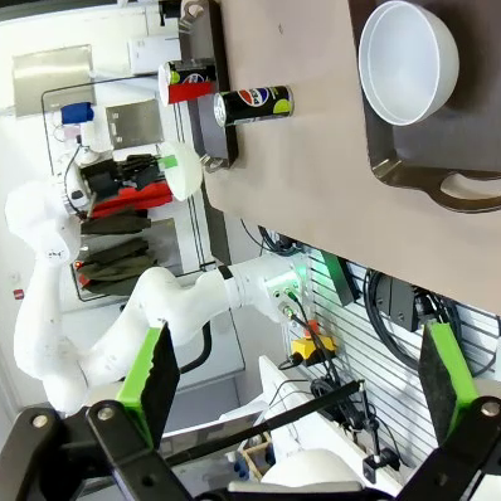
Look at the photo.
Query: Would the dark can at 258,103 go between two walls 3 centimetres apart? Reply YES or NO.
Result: NO
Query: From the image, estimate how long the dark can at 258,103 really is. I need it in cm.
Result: It comes to about 12.3 centimetres.
